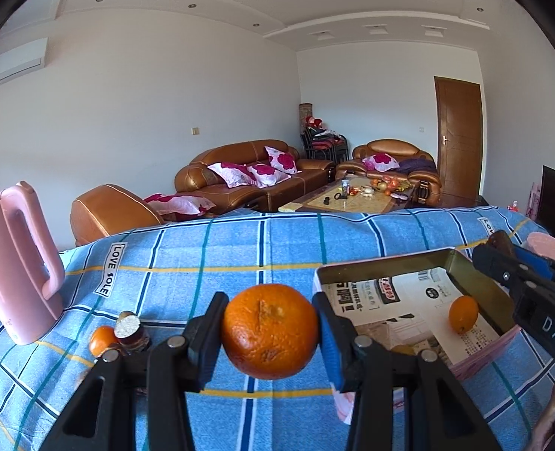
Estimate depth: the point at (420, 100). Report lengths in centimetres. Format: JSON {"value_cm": 291.0}
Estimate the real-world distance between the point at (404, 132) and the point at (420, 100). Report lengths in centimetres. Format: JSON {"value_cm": 69.8}
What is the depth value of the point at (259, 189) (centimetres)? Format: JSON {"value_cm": 213.3}
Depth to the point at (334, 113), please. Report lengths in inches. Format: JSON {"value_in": 149.9}
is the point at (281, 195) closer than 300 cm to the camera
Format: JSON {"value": true}
